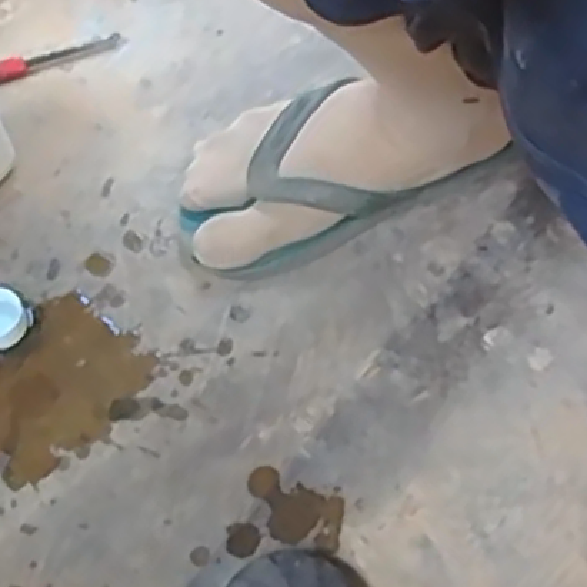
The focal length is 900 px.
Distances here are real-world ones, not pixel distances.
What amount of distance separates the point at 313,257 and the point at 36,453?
213mm

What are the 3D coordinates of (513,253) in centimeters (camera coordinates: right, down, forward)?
(14.5, -2.6, 59.3)

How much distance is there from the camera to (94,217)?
0.611 meters

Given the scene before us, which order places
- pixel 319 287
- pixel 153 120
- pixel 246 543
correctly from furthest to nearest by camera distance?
pixel 153 120 → pixel 319 287 → pixel 246 543

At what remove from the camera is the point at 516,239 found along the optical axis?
1.961 ft

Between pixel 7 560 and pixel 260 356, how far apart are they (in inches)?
7.41

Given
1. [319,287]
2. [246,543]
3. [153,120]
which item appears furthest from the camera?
[153,120]

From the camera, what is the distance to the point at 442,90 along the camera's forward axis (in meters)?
0.519

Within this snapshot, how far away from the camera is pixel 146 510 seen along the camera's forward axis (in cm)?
50.7

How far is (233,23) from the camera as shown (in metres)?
0.699

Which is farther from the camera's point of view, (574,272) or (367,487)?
(574,272)

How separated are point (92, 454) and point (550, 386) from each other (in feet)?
0.914

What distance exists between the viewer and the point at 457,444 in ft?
1.724

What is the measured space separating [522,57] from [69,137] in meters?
0.455

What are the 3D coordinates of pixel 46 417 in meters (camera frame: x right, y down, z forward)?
(-0.149, 0.075, 0.536)

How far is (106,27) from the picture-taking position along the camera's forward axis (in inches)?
27.46

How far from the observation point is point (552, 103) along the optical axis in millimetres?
250

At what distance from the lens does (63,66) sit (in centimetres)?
67.6

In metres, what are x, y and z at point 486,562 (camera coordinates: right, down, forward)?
(0.107, 0.148, 0.489)

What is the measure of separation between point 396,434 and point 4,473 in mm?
230

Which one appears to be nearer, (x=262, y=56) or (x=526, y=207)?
(x=526, y=207)

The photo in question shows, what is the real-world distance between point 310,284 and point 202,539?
6.99 inches

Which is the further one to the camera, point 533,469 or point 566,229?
point 566,229
